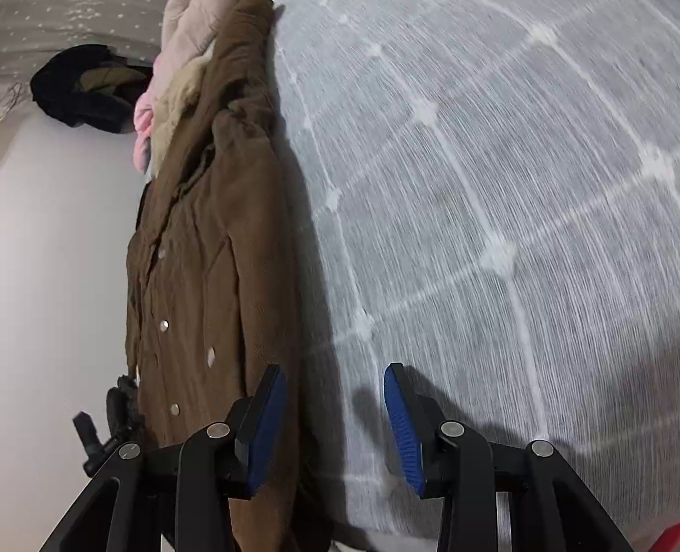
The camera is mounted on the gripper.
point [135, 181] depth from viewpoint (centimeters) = 161
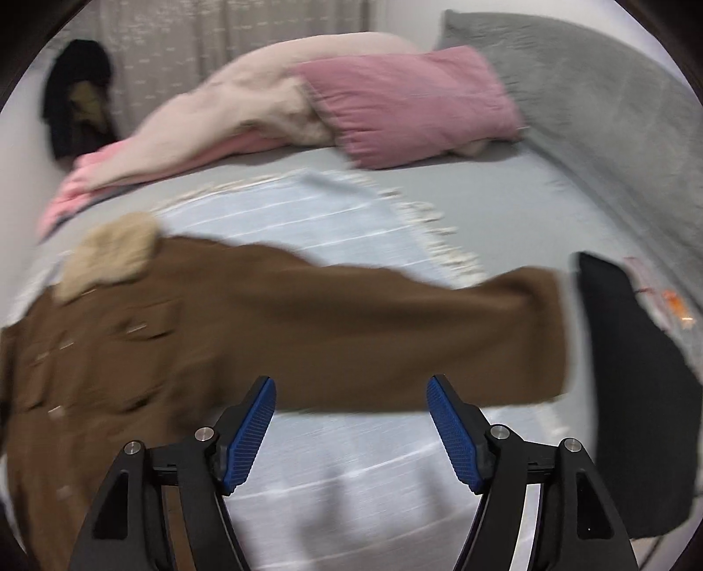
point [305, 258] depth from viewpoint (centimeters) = 34
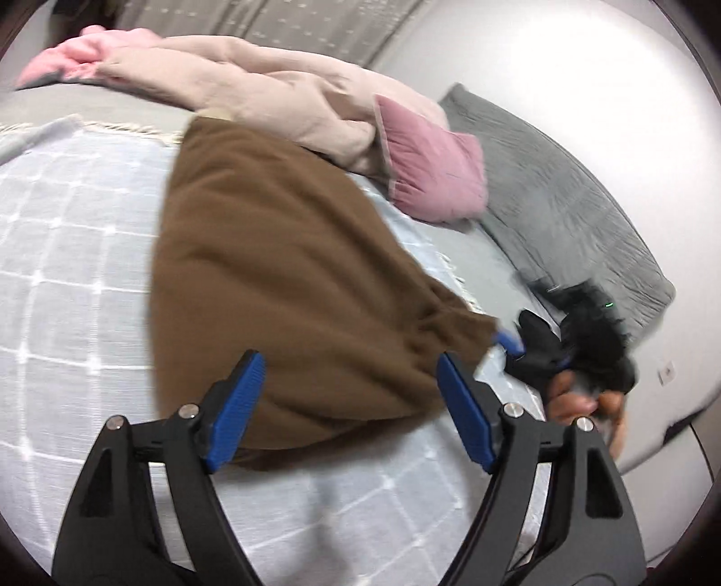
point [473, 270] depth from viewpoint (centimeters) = 75
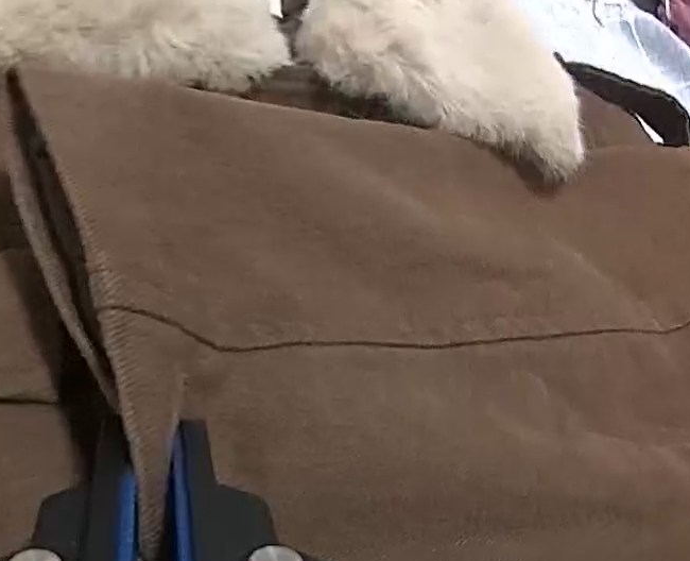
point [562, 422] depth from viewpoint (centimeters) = 18
